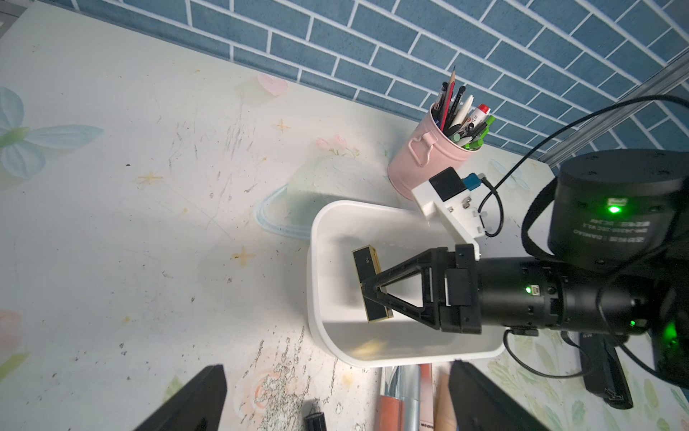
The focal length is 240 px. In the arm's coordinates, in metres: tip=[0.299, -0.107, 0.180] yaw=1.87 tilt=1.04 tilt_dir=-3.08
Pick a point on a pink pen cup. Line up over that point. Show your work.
Pink pen cup: at (429, 153)
Where the gripper would land: (269, 376)
Gap right in the picture ≈ 0.175 m
Gap up in the picture ≈ 0.258 m
Picture right, in the arm's axes = (cos(yaw), sin(yaw)) = (cos(1.87), sin(1.87)) = (-0.295, 0.956)
Picture up, in the arm's axes = (-sin(yaw), cos(yaw)) = (-0.956, -0.295)
Move = gap right × picture right + gap up × picture up = 0.175 × (-0.295, 0.956) + 0.258 × (-0.956, -0.295) = (-0.298, 0.091) m
Target = tip + move = (0.299, -0.107) + (-0.298, 0.091) = (0.001, -0.016) m
Length of the move = √((-0.298)² + 0.091²) = 0.312 m
Lined up before the move (within 0.02 m)? 0.312 ≥ 0.02, so no
